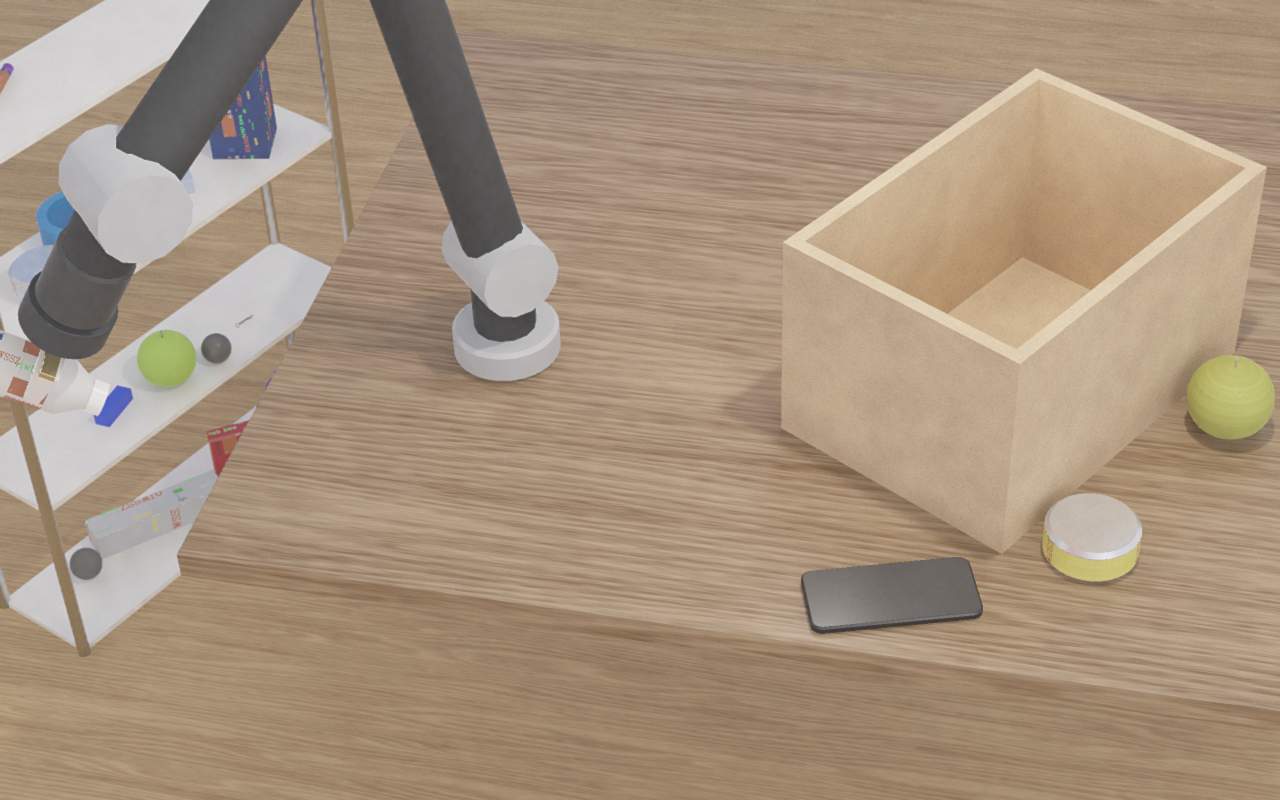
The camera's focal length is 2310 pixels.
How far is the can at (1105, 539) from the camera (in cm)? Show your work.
Actual size ≈ 8.3 cm
Edge pixels: (1044, 530), (1139, 544)
Apparent size = sqrt((1139 - 1044)^2 + (544 - 530)^2) = 96 px
Depth = focal length * actual size / apparent size = 2310 * 8.3 / 96 = 199.7 cm
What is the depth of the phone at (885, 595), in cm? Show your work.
Actual size ≈ 15.1 cm
Edge pixels: (805, 603), (976, 586)
Apparent size = sqrt((976 - 805)^2 + (603 - 586)^2) = 172 px
Depth = focal length * actual size / apparent size = 2310 * 15.1 / 172 = 202.8 cm
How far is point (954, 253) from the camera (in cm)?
228.2
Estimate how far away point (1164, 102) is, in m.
2.612
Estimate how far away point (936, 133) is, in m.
2.579
